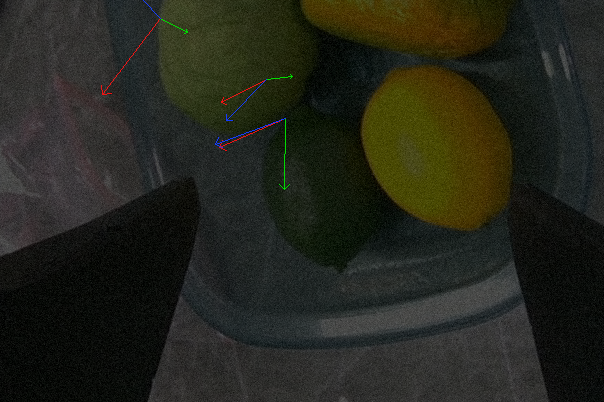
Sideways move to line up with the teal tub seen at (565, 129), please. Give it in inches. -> Right: 3.1 inches
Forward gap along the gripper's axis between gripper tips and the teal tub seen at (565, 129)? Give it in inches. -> Approx. 1.9 inches
